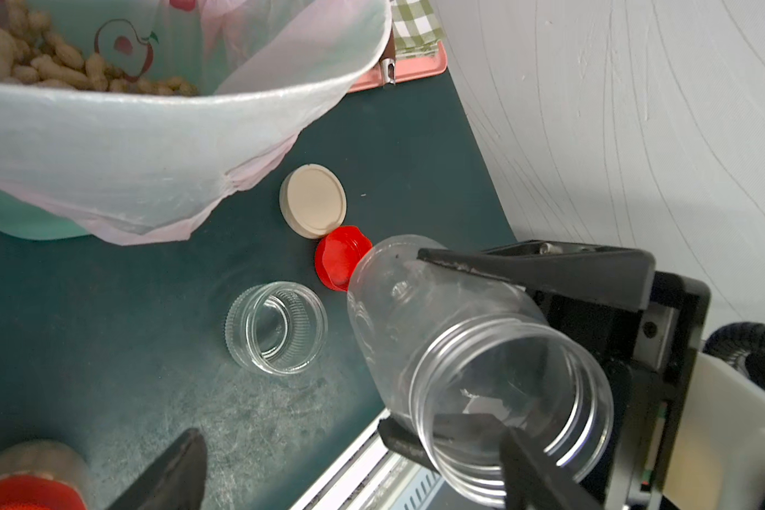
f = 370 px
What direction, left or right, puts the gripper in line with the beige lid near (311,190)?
Should be left.
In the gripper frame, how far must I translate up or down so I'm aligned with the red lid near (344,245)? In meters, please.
Shift 0.109 meters down.
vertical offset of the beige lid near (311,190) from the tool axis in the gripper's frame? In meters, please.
It's 0.052 meters down in the gripper's frame.
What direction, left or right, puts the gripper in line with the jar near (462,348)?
Should be right.
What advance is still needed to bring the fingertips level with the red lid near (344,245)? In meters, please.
Around 0.325 meters forward.
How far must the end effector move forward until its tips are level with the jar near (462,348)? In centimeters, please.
3.1 centimeters.
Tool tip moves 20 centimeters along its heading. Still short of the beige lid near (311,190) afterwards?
yes
